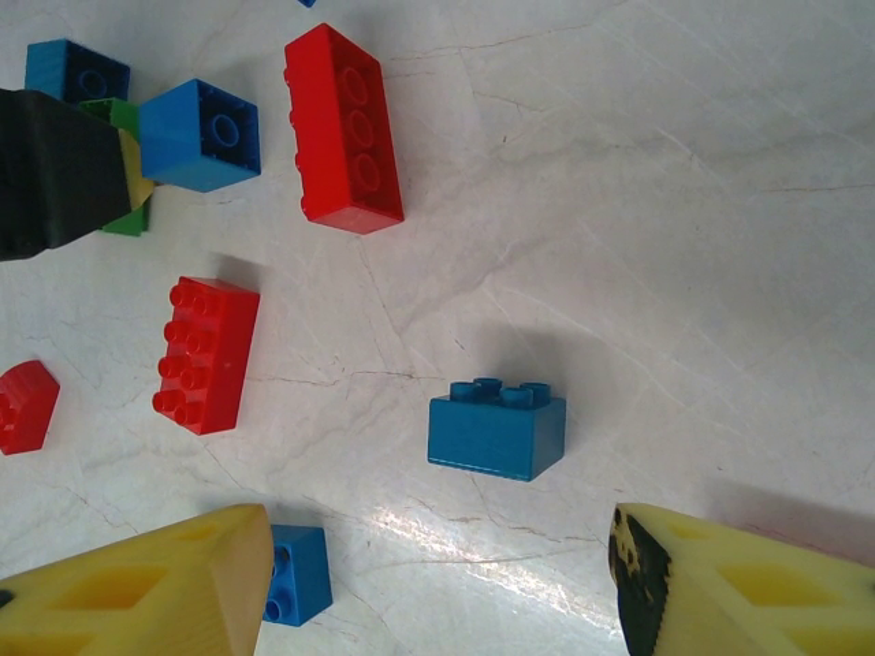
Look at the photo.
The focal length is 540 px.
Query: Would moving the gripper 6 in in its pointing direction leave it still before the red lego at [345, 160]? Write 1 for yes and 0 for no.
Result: 0
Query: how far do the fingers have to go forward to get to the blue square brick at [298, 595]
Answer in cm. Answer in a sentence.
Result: Only counting the approach direction, the blue square brick at [298, 595] is forward of the fingertip plane by 6.9 cm.
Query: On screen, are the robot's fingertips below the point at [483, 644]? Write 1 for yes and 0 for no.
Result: 0.
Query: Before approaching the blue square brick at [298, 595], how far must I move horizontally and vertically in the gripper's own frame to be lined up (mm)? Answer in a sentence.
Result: In the gripper's frame, pointing the fingers straight at the blue square brick at [298, 595] calls for a shift of 52 mm to the left and 107 mm down.
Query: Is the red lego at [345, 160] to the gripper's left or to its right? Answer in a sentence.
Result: To reach the red lego at [345, 160], the hand has to go left.
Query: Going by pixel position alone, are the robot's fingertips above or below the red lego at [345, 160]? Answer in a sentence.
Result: The robot's fingertips appear below the red lego at [345, 160] in the shot.
